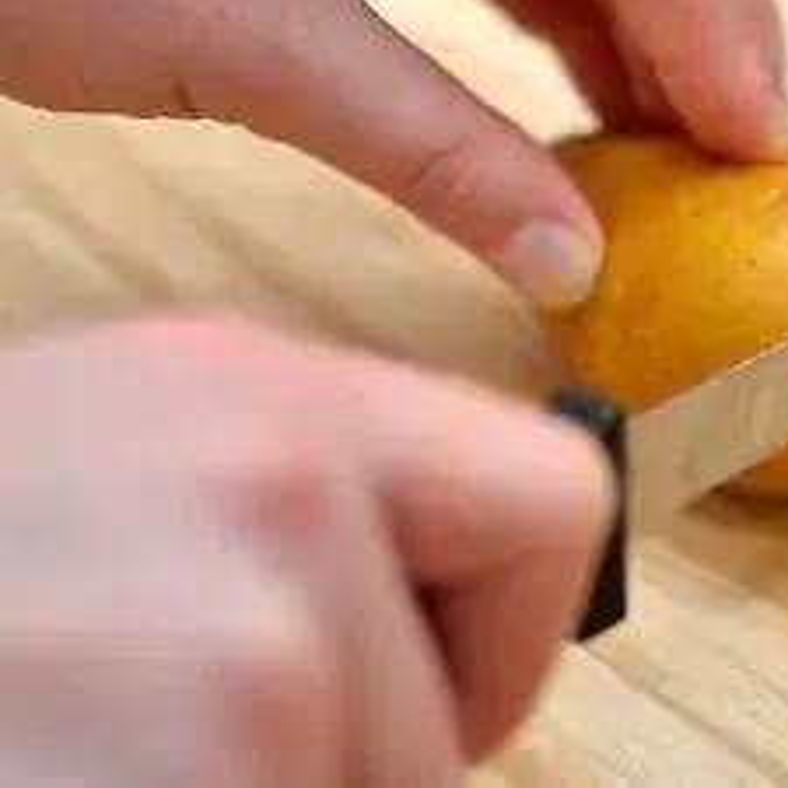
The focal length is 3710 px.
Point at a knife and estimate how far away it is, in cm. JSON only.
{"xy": [779, 394], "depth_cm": 54.6}
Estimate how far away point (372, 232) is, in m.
0.655
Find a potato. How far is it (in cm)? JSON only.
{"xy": [765, 292], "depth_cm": 57.1}
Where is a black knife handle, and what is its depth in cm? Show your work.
Pixel: (614, 544)
Edge pixels: (590, 390), (611, 625)
Size in the image = √((611 − 590)² + (625 − 390)²) = 236 px
Physical size ≈ 2.9 cm
Distance = focal length × physical size ÷ size in the image = 3710 × 2.9 ÷ 236 = 45.6 cm
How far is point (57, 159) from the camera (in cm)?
66.1
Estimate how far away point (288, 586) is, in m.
0.413
